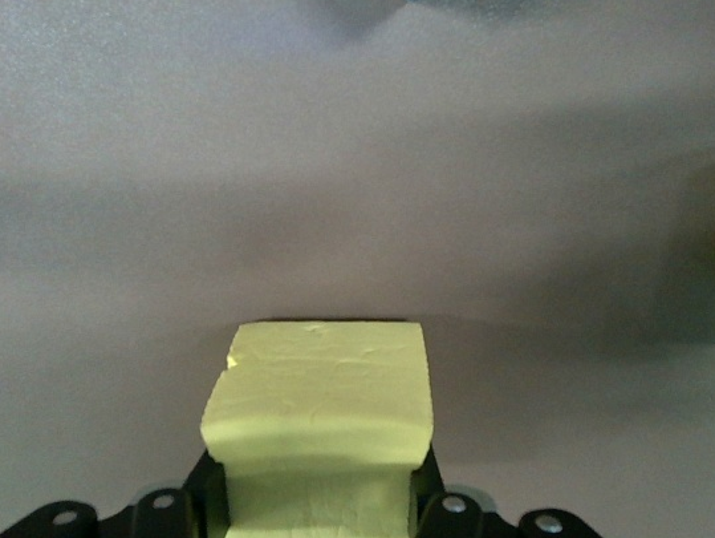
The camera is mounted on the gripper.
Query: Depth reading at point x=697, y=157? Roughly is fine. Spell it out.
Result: seventeen centimetres
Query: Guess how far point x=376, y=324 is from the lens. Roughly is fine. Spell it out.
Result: eighteen centimetres
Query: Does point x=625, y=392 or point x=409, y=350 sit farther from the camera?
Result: point x=625, y=392
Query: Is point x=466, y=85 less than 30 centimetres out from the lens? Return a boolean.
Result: true
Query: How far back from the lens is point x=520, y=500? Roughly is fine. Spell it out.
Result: twenty-two centimetres
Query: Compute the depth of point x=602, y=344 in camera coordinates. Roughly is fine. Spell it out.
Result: nineteen centimetres
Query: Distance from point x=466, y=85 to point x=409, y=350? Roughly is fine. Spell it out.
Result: eight centimetres
